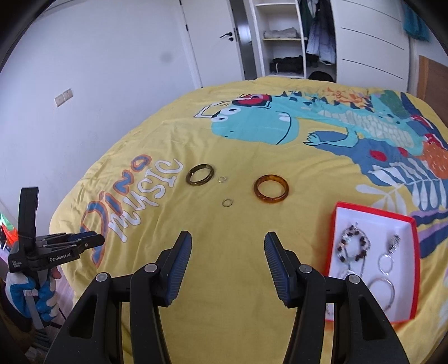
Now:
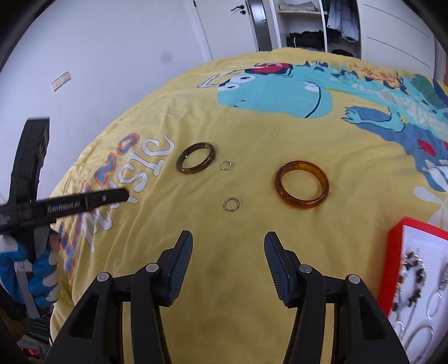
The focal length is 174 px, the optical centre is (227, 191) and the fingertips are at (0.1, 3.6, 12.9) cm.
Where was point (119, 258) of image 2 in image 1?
[149, 243]
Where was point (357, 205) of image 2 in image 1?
[308, 199]
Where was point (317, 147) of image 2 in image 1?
[282, 165]
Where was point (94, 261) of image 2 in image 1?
[127, 248]
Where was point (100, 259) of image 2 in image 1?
[132, 246]
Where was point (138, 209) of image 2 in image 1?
[161, 210]
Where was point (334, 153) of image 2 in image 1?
[294, 168]
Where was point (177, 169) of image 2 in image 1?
[187, 182]
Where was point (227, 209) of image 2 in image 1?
[224, 205]
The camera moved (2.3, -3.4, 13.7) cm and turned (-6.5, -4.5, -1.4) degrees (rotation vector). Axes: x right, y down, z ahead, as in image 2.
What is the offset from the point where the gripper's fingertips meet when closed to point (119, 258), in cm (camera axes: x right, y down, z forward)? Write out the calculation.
Match in image 1: (149, 243)
Lens distortion: too large to triangulate
Depth ≈ 20.5 cm
Right of the camera ≈ -15.9 cm
Down from the camera ≈ 9.9 cm
Offset = (right, down, depth) − fingertips = (-15.9, 9.9, 20.5) − (0.1, 3.6, 12.9) = (-16.0, 6.3, 7.6) cm
Would closing now pinch that exact spot? no
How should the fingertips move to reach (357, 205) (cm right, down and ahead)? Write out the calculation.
Match in image 1: (308, 199)
Lens distortion: too large to triangulate
Depth ≈ 17.6 cm
Right of the camera ≈ 16.7 cm
Down from the camera ≈ 1.8 cm
Offset = (right, down, depth) − fingertips = (16.7, 1.8, 17.6) − (0.1, 3.6, 12.9) = (16.6, -1.8, 4.7) cm
Would closing now pinch that exact spot? no
